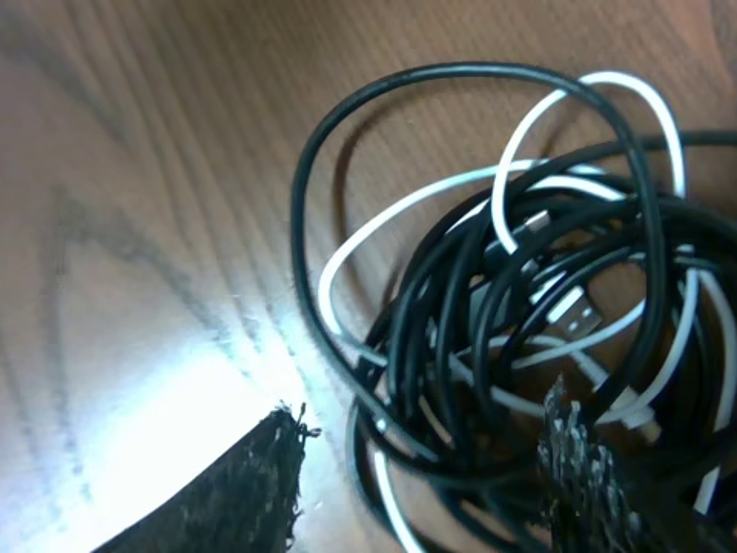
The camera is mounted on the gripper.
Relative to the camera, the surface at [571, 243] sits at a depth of 0.148 meters.
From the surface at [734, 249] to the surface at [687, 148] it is 0.040 meters.
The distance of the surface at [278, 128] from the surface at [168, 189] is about 0.045 meters.
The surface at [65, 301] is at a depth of 0.187 meters.
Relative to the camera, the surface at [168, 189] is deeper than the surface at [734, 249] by 0.051 meters.
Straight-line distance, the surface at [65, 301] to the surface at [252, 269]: 0.071 meters.
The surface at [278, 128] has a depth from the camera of 0.177 meters.
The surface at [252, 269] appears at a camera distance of 0.175 meters.
